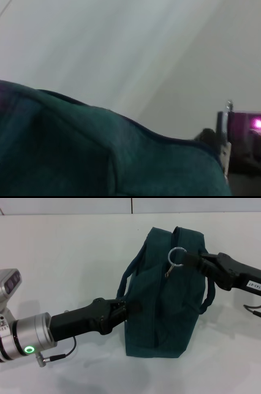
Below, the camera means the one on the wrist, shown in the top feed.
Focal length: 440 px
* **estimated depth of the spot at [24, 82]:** 0.8 meters
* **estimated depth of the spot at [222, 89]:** 1.6 meters
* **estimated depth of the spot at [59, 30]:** 0.8 meters
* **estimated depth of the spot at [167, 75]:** 1.6 meters
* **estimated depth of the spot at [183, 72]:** 1.6 meters
